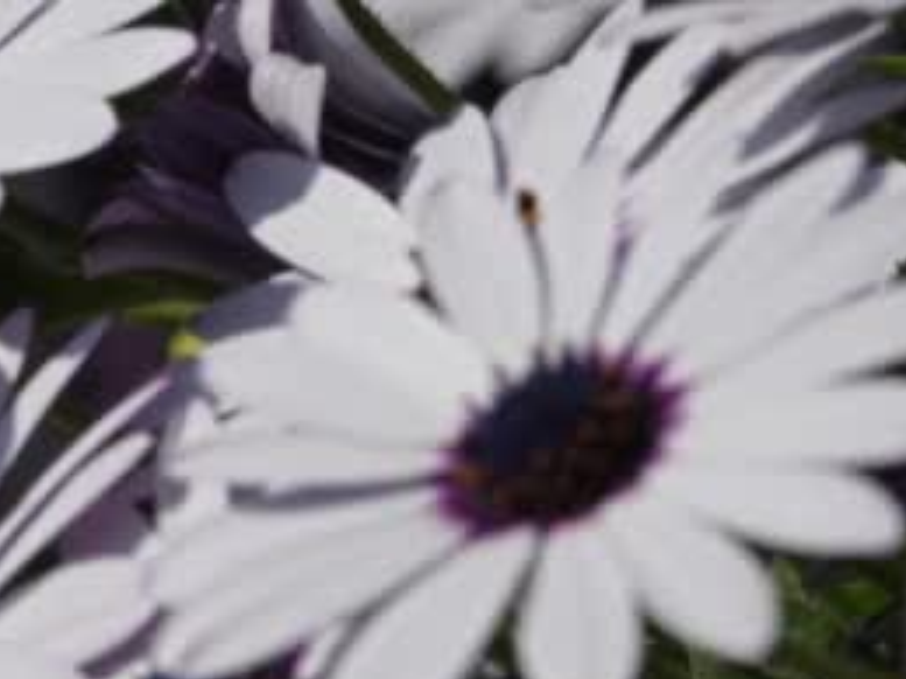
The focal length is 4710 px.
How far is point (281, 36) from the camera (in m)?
0.414
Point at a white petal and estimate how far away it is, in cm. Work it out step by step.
Position in the image: (302, 596)
Endpoints: (162, 659), (453, 526)
Span in the image = √((453 − 162)² + (659 − 526)²) = 320 px
Actual span ≈ 2.1 cm
Depth = focal length × actual span ÷ span in the image = 4710 × 2.1 ÷ 320 = 30.9 cm
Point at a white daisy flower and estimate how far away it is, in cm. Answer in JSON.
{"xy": [561, 446], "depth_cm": 32.3}
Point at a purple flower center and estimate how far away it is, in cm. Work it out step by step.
Position in the image: (557, 442)
Endpoints: (442, 505), (666, 383)
Span in the image = √((666 − 442)² + (505 − 383)²) = 255 px
Actual span ≈ 1.7 cm
Depth = focal length × actual span ÷ span in the image = 4710 × 1.7 ÷ 255 = 31.4 cm
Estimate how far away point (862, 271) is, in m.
0.318
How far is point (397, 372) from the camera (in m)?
0.335
